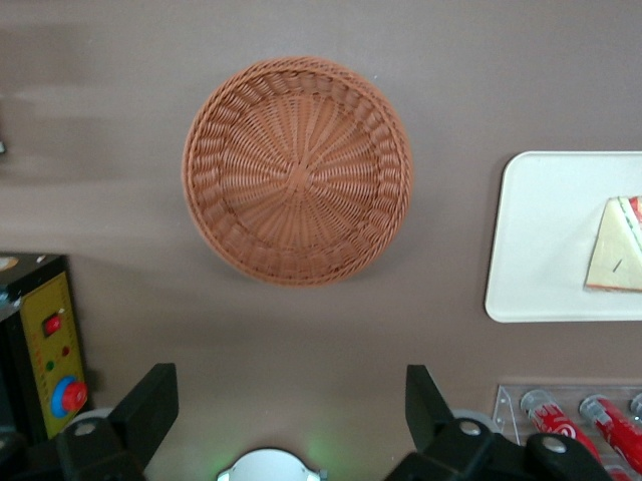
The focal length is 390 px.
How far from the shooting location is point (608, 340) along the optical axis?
25.29 inches

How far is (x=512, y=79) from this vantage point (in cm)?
51.5

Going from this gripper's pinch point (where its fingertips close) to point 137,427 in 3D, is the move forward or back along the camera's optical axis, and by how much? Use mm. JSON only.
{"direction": "back", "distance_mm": 47}

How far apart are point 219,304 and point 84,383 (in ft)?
0.89

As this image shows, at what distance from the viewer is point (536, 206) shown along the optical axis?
56.8 cm

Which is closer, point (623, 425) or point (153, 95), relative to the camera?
point (153, 95)

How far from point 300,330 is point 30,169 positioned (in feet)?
1.48

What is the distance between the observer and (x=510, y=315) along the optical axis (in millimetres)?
620

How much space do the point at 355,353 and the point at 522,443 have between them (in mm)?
359

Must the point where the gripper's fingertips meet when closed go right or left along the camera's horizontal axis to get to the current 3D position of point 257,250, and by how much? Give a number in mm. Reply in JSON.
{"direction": "left", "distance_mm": 83}

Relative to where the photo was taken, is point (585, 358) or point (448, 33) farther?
point (585, 358)

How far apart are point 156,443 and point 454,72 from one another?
1.750 ft

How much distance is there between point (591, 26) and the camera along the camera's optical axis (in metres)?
0.50

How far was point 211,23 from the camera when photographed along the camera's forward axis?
0.49 meters

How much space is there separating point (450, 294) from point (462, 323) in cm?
5.8

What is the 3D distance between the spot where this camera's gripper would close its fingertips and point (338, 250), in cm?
39.8

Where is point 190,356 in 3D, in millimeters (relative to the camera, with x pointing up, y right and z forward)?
(-182, -220, 638)

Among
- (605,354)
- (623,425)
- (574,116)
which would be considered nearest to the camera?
(574,116)

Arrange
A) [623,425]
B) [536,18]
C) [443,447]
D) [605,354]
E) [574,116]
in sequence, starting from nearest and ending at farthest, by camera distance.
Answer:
[443,447], [536,18], [574,116], [623,425], [605,354]

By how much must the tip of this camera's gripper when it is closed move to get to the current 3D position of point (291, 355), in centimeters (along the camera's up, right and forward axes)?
(-12.8, -4.1, 47.7)

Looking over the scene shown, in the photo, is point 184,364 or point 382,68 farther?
point 184,364

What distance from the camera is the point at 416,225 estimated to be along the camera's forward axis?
575 millimetres

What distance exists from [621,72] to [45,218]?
82.4cm

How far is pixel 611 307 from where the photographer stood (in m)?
0.62

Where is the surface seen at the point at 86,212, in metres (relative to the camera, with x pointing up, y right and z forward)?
(0.048, -0.343, 0.560)

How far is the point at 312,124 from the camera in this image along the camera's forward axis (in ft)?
1.69

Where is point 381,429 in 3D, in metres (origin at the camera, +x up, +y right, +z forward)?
(-0.327, 0.103, 0.690)
